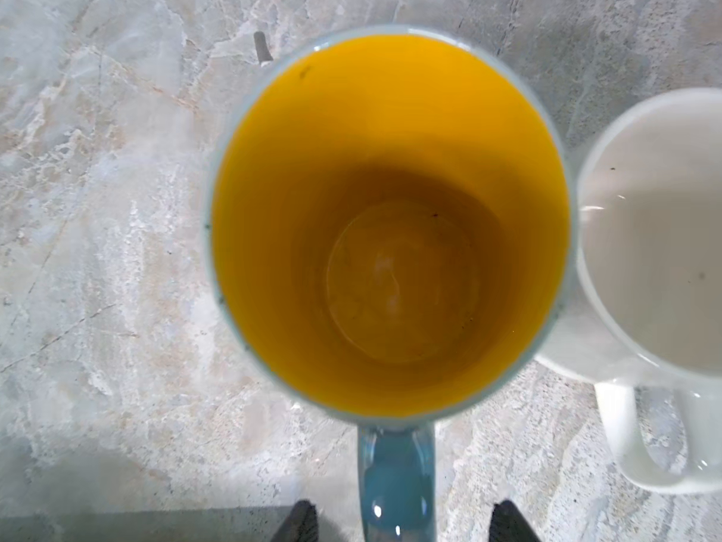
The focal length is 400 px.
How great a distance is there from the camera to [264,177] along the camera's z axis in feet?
0.356

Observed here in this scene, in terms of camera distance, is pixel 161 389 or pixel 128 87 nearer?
pixel 161 389

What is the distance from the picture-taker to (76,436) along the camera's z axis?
212 mm

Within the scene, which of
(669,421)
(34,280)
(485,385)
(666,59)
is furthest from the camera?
(34,280)

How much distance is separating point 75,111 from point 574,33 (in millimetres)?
269

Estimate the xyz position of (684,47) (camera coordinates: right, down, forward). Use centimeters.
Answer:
(17.0, -11.0, 20.1)

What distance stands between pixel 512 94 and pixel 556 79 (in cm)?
14.5

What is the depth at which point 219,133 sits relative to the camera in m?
0.226

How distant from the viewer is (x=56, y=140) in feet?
0.776

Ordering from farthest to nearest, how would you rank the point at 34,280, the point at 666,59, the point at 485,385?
the point at 34,280
the point at 666,59
the point at 485,385

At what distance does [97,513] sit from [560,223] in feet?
0.793

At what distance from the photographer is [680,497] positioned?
17.1 cm

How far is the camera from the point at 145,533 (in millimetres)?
200

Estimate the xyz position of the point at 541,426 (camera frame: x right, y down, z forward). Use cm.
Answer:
(8.8, 7.1, 18.4)

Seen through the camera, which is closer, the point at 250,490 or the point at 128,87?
the point at 250,490

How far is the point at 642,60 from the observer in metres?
0.203

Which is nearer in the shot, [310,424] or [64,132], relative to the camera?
[310,424]

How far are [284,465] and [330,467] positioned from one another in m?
0.023

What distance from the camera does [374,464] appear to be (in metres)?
0.093

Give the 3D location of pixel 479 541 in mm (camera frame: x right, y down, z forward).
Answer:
(57, 121, 180)

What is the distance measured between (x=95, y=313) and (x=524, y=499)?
0.231 m

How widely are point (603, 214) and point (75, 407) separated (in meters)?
0.281

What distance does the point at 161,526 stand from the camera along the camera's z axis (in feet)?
0.656
